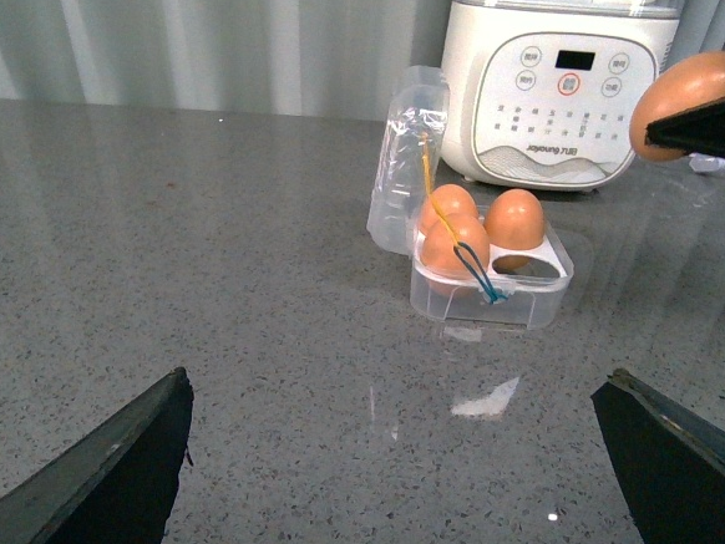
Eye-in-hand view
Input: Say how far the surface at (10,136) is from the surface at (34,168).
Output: 136 millimetres
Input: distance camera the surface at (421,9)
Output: 671 millimetres
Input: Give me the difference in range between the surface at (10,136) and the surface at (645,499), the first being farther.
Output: 512 millimetres
